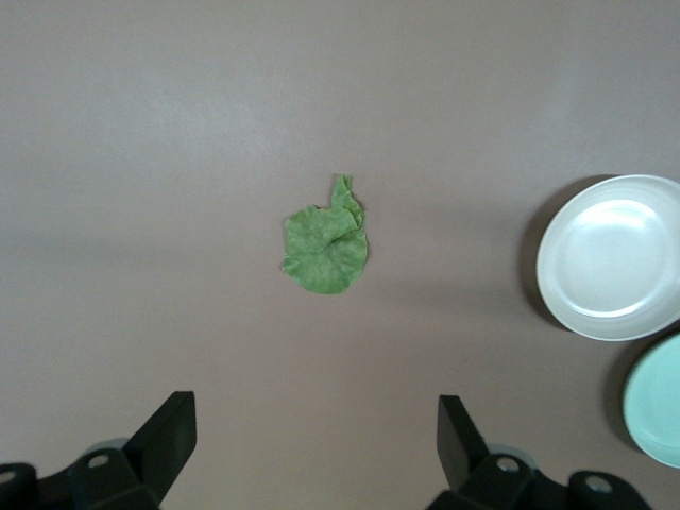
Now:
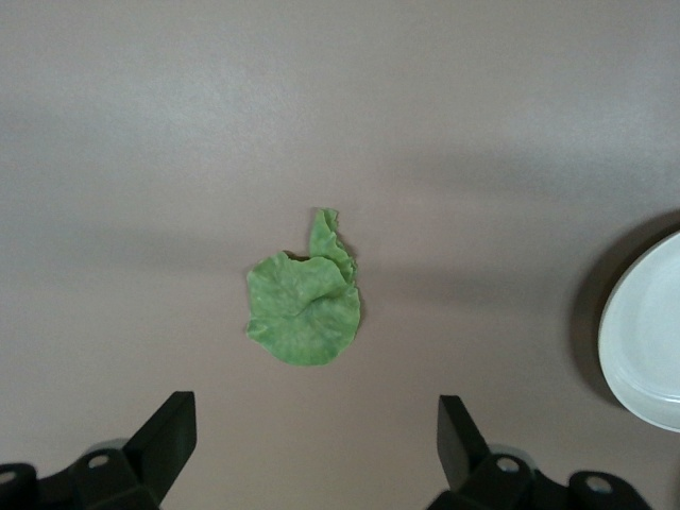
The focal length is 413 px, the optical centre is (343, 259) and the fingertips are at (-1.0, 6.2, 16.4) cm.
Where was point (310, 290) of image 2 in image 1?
[331, 231]
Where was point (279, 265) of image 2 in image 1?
[309, 215]
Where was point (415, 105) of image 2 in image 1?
[407, 102]
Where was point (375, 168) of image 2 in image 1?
[379, 145]
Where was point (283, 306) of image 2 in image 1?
[311, 245]
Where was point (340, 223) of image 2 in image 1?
[353, 185]
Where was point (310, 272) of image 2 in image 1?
[332, 218]
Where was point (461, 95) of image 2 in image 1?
[437, 95]
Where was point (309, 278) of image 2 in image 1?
[331, 222]
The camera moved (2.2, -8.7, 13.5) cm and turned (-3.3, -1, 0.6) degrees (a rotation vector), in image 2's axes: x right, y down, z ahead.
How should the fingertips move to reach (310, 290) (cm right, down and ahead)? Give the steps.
Match in image 1: (331, 231)
Lens distortion: small
With the camera's turn undone = (331, 231) rotated by (3.3, 1, -0.6) degrees = (338, 207)
Shift in y = 207 − 290 = -83 px
Pixels from centre = 207 − 259 = -52 px
Depth = (focal length × move down − pixels from centre × move ahead) / shift = (413 × (-8.7) − (-52) × 13.5) / (-83) = (-3593.1 − (-702)) / (-83) = -2891.1 / (-83) = 34.8 cm
Right of the camera = (x − centre x) × depth / focal length = (310 − 343) × 34.8 / 413 = -2.8 cm
Down from the camera = (y − centre y) × depth / focal length = (290 − 259) × 34.8 / 413 = 2.6 cm
From the fingertips = (right, down, depth) − fingertips = (-2.8, 2.6, 34.8) − (-1.0, 6.2, 16.4) = (-1.8, -3.6, 18.4) cm
Would closing now pinch that exact spot? no
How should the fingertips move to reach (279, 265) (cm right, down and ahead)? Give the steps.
Match in image 1: (309, 215)
Lens distortion: small
With the camera's turn undone = (309, 215) rotated by (3.3, 1, -0.6) degrees = (315, 191)
Shift in y = 191 − 265 = -74 px
Pixels from centre = 191 − 259 = -68 px
Depth = (focal length × move down − pixels from centre × move ahead) / shift = (413 × (-8.7) − (-68) × 13.5) / (-74) = (-3593.1 − (-918)) / (-74) = -2675.1 / (-74) = 36.1 cm
Right of the camera = (x − centre x) × depth / focal length = (279 − 343) × 36.1 / 413 = -5.6 cm
Down from the camera = (y − centre y) × depth / focal length = (265 − 259) × 36.1 / 413 = 0.5 cm
From the fingertips = (right, down, depth) − fingertips = (-5.6, 0.5, 36.1) − (-1.0, 6.2, 16.4) = (-4.6, -5.7, 19.7) cm
Would closing now pinch that exact spot? no
